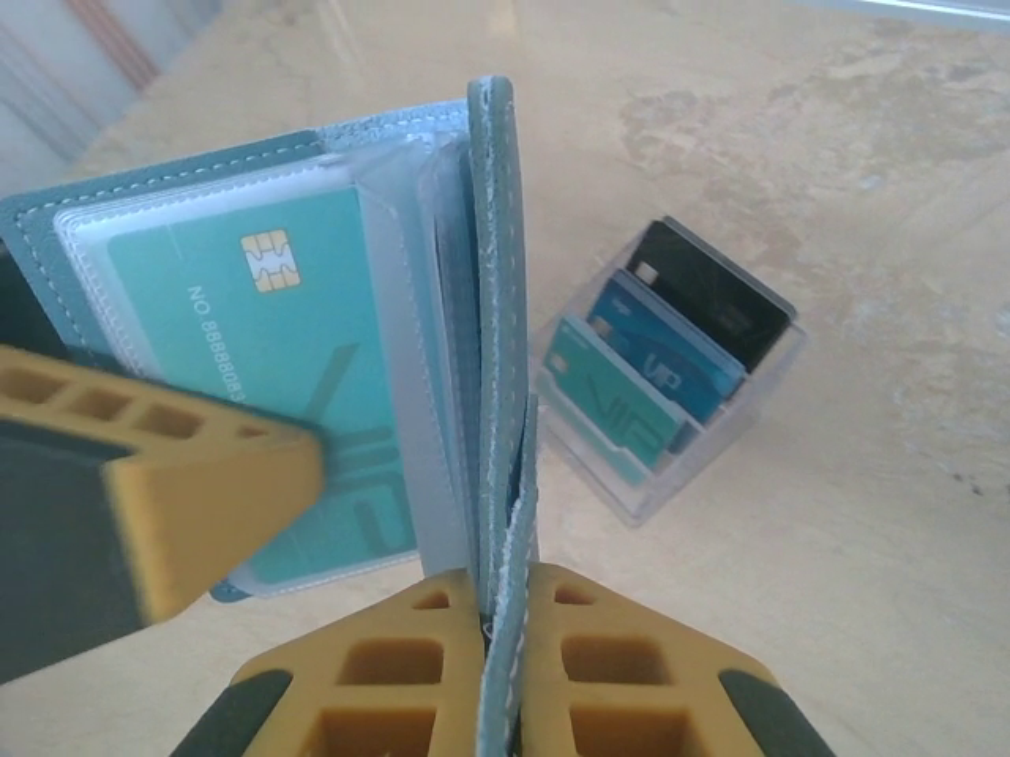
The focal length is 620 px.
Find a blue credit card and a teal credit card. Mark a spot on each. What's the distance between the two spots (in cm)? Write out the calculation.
Blue credit card: pixel (692, 371), depth: about 30.8 cm
Teal credit card: pixel (625, 409), depth: about 32.1 cm
Gap across the image: about 3.6 cm
Depth gap = 32.1 - 30.8 = 1.3 cm
Distance = sqrt(gap across the image^2 + depth gap^2) = sqrt(3.6^2 + 1.3^2) = 3.8 cm
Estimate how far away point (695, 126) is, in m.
0.446
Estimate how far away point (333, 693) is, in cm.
6.0
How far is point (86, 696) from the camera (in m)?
0.348
